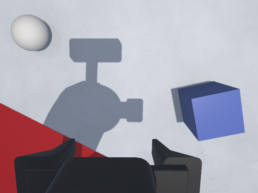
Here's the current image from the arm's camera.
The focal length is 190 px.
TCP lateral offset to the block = Right by 0.10 m
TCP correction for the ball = Left by 0.10 m and up by 0.10 m
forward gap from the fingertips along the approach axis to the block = 0.05 m
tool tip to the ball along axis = 0.07 m
